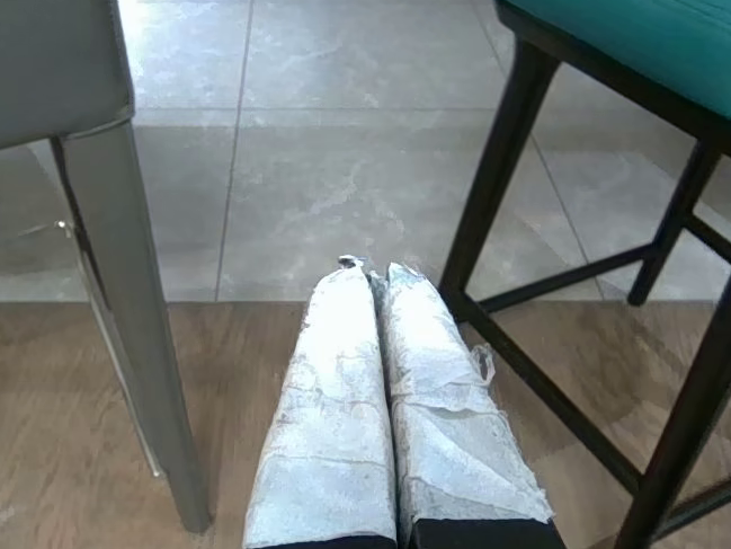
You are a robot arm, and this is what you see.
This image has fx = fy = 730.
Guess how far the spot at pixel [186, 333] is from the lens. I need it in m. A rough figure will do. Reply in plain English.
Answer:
Roughly 1.06 m.
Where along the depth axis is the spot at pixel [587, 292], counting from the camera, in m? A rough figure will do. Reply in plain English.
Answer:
It's about 1.17 m away.
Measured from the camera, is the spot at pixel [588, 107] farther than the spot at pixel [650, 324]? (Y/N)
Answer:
Y.
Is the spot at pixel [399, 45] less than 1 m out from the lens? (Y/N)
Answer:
N.
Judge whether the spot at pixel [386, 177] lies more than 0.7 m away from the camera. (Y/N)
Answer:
Y.
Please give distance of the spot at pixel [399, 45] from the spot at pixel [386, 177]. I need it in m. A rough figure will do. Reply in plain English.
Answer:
The distance is about 0.57 m.
